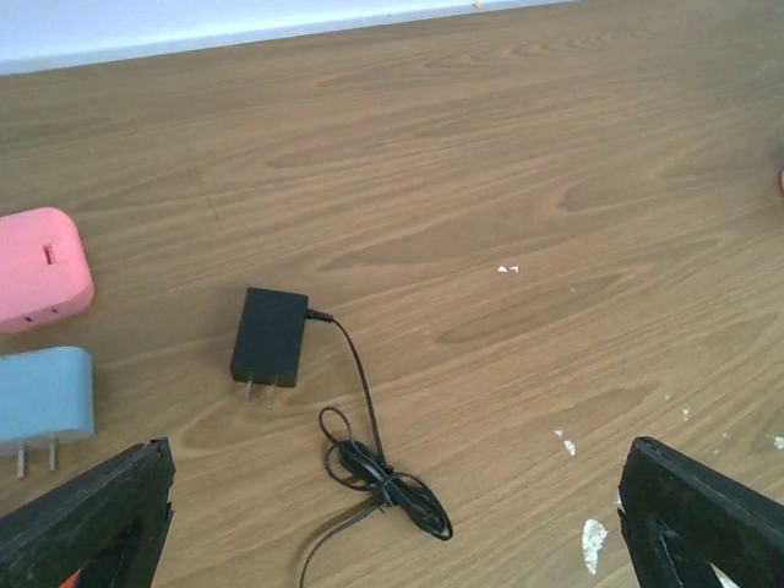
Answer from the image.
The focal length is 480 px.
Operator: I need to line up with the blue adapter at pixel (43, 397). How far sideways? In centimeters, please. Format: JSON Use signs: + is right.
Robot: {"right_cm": -16.3}
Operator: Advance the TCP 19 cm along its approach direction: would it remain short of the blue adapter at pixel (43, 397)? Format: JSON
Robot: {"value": false}
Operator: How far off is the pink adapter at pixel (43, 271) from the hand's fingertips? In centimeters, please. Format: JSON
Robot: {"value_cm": 25.7}
